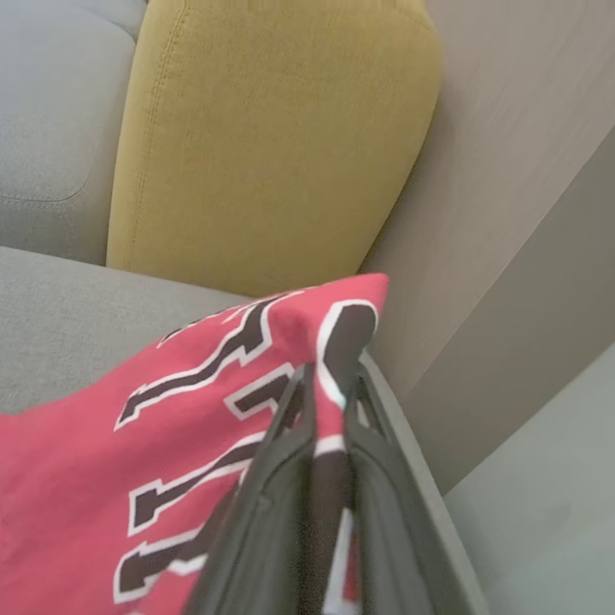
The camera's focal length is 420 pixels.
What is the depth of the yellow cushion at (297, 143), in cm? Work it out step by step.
Actual span ≈ 30.3 cm
Edges: (122, 124), (416, 157)
Span in pixels = √((416 − 122)² + (157 − 124)²) = 296 px
Depth = focal length × actual span / span in pixels = 420 × 30.3 / 296 = 43.0 cm
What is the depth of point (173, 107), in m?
0.378
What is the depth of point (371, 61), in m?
0.383
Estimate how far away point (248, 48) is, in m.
0.354
